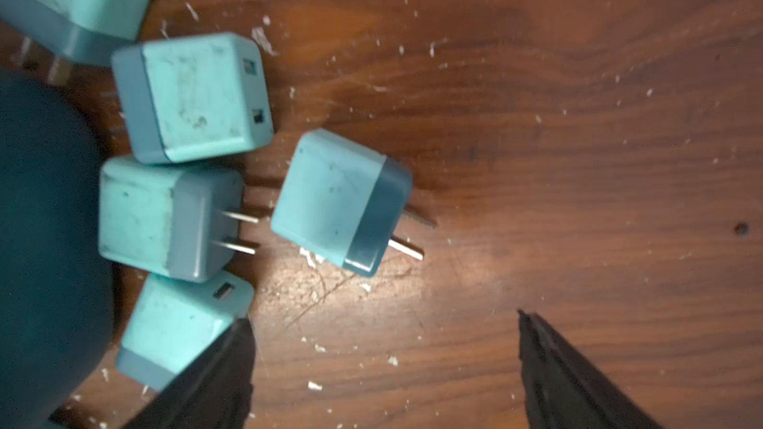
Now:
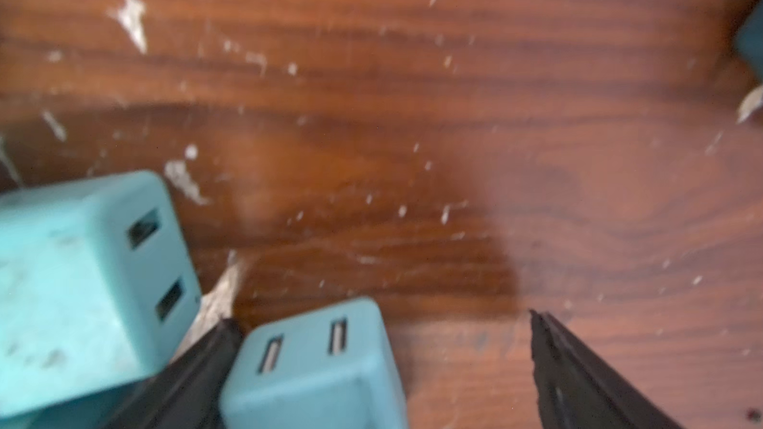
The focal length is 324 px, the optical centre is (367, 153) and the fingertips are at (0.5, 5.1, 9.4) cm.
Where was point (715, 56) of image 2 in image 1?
out of view
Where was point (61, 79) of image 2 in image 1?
out of view
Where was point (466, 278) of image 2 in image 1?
[453, 100]
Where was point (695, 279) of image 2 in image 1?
[647, 91]
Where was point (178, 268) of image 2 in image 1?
[262, 100]
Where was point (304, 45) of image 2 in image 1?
out of view
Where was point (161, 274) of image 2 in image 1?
[255, 98]
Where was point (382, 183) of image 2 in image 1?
[385, 30]
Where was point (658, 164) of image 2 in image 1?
out of view
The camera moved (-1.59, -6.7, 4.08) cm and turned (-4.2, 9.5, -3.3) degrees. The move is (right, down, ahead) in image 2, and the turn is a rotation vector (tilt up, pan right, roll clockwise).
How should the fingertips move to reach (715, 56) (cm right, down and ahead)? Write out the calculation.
Match in image 1: out of view, so can't triangulate
Depth by eye ≈ 8.9 cm
Right of the camera ≈ 9.6 cm
Down from the camera ≈ -2.5 cm
From the fingertips = (right, down, depth) − fingertips = (9.6, -2.5, 8.9) − (0.5, 5.1, 9.4) = (9.1, -7.6, -0.5) cm
Between the fingers? no
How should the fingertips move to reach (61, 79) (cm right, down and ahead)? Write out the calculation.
Match in image 1: out of view, so can't triangulate
Depth by eye ≈ 8.2 cm
Right of the camera ≈ -7.8 cm
Down from the camera ≈ -1.7 cm
From the fingertips = (right, down, depth) − fingertips = (-7.8, -1.7, 8.2) − (0.5, 5.1, 9.4) = (-8.3, -6.8, -1.2) cm
Between the fingers? no
